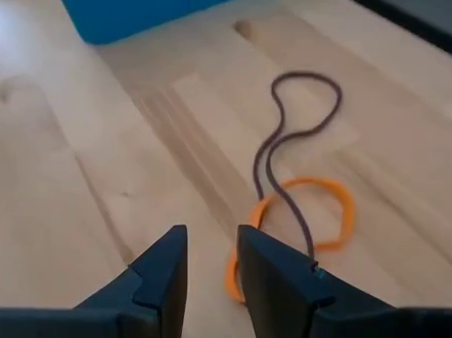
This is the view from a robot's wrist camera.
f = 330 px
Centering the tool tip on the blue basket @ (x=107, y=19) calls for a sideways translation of 6.5 cm to the left.
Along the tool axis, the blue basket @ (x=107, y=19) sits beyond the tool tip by 16.2 cm.
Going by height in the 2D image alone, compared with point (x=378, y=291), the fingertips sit higher.
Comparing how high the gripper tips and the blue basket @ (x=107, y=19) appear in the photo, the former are lower.
